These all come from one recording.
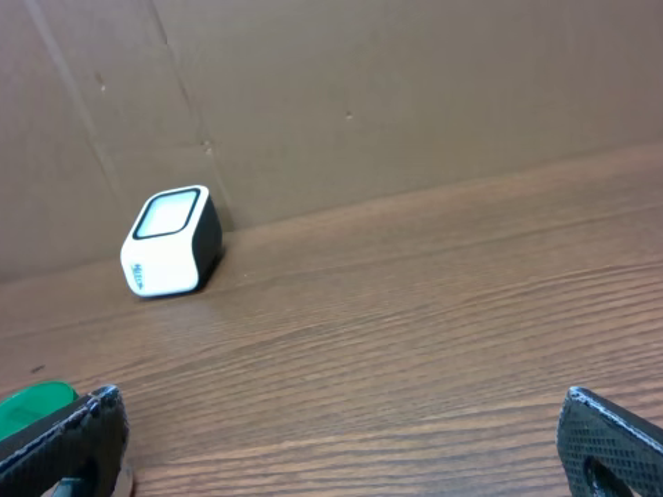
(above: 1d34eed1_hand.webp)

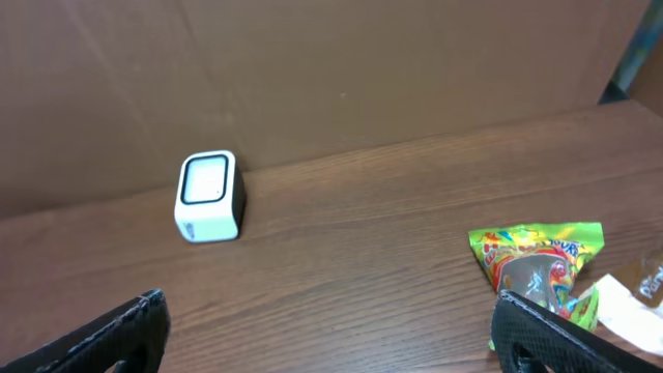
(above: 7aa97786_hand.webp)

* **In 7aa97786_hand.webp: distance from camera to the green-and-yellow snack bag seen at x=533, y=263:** 35 centimeters
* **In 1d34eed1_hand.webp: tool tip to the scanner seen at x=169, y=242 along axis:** 38 centimeters
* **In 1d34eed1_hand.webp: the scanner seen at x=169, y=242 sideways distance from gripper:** left 19 centimeters
